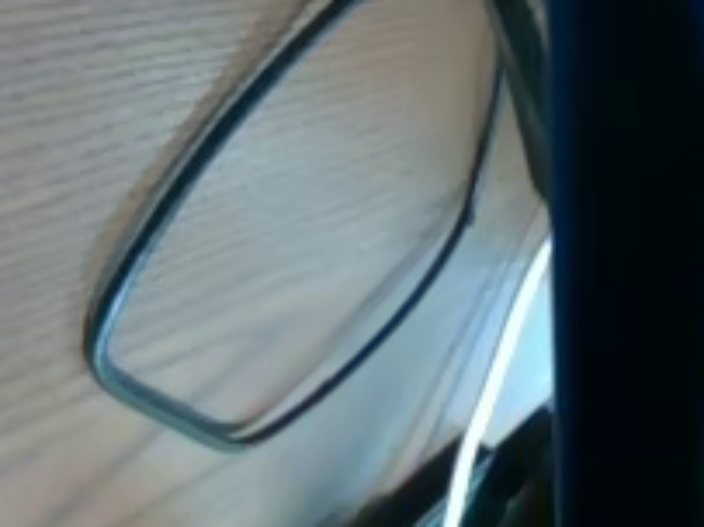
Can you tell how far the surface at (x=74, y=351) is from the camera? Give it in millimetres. 299 mm
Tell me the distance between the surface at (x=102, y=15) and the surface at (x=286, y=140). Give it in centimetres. 9.3 cm
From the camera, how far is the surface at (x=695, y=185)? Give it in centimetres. 6.0 cm
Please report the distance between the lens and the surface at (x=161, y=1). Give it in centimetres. 24.2 cm
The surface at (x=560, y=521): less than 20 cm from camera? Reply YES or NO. YES
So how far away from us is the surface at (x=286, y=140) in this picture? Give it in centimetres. 31.8 cm
